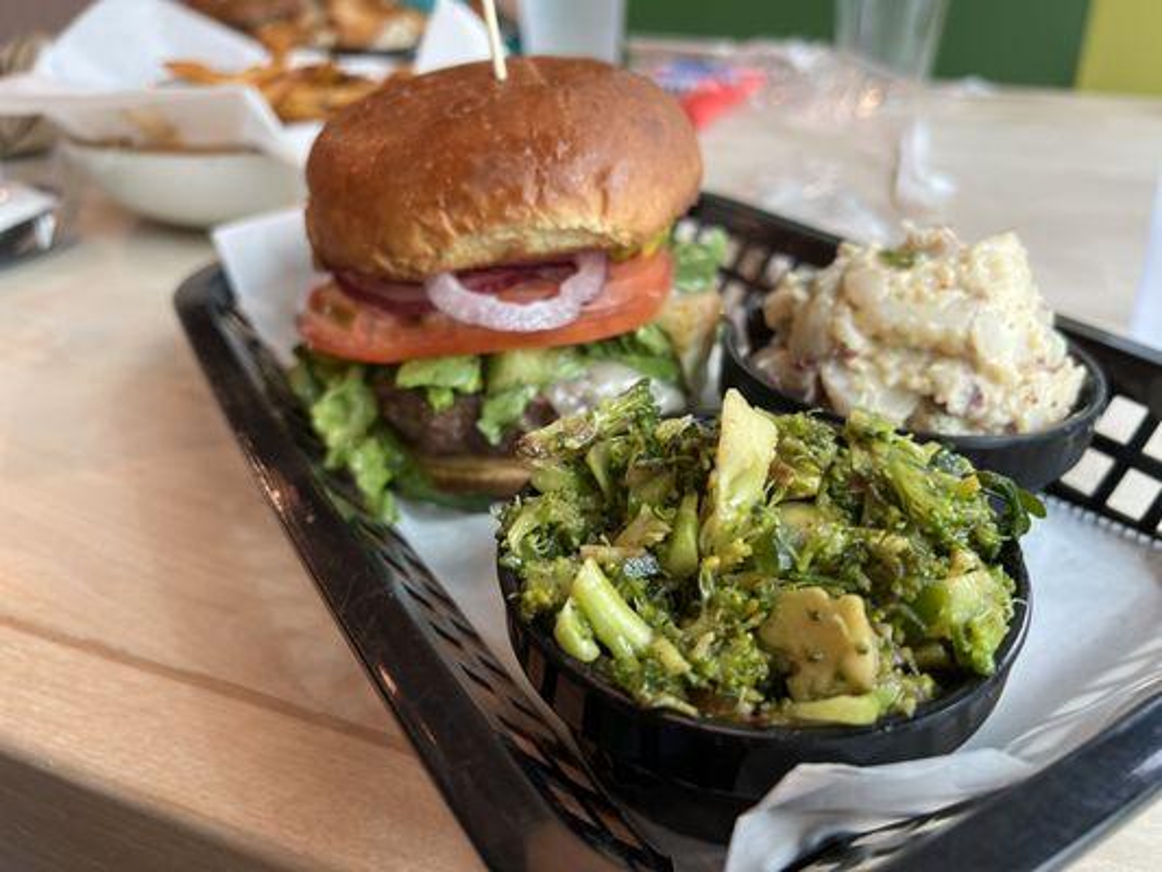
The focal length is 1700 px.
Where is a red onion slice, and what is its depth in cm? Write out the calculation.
Pixel: (522, 312)
Opposite edges: (437, 308), (600, 291)
Apparent span = √((600 - 437)² + (308 - 291)²) = 164 px
Real span ≈ 4.0 cm
Distance from the camera = focal length · real span / apparent span = 1700 · 4.0 / 164 = 41.5 cm
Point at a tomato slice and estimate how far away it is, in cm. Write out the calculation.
Pixel: (452, 338)
Opposite edges: (304, 338), (666, 299)
Apparent span = √((666 - 304)² + (338 - 299)²) = 364 px
Real span ≈ 9.0 cm
Distance from the camera = focal length · real span / apparent span = 1700 · 9.0 / 364 = 42.0 cm
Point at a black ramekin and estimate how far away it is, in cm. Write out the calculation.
Pixel: (733, 753)
Opposite edges: (576, 735), (995, 705)
Apparent span = √((995 - 576)² + (735 - 705)²) = 420 px
Real span ≈ 7.4 cm
Distance from the camera = focal length · real span / apparent span = 1700 · 7.4 / 420 = 30.0 cm
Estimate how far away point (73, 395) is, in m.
0.478
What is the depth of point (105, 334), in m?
0.518
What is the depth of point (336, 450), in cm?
41.9
